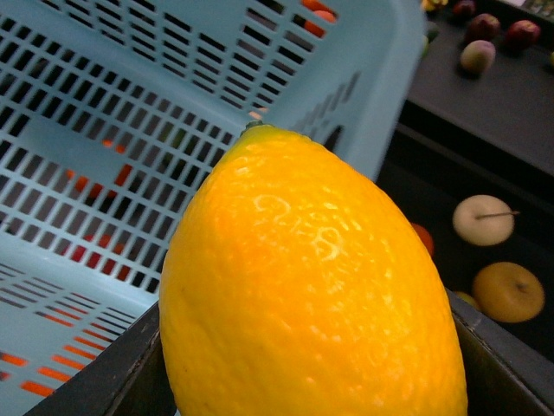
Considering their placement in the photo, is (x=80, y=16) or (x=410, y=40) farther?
(x=80, y=16)

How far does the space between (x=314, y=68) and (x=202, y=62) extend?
0.112m

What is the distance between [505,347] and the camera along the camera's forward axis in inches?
2.66

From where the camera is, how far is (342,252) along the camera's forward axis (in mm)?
62

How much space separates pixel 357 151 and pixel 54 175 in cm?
27.2

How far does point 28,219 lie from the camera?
0.965ft

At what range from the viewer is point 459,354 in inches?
2.77

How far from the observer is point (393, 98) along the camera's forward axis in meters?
0.179

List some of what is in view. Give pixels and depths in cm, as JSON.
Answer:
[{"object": "pale apple-like fruit", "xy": [484, 219], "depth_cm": 53.9}]

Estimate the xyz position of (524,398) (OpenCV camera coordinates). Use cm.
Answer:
(4.4, 3.3, 6.1)

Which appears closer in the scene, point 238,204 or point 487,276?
point 238,204

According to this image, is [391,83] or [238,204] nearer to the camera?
[238,204]

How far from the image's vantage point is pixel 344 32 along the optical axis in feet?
0.736

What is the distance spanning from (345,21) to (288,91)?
8.2 centimetres

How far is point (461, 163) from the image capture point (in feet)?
1.955

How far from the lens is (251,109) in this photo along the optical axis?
1.099 feet

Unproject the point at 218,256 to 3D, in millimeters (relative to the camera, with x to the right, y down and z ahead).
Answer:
(-11, 8, 62)

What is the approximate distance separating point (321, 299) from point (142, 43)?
13.03 inches
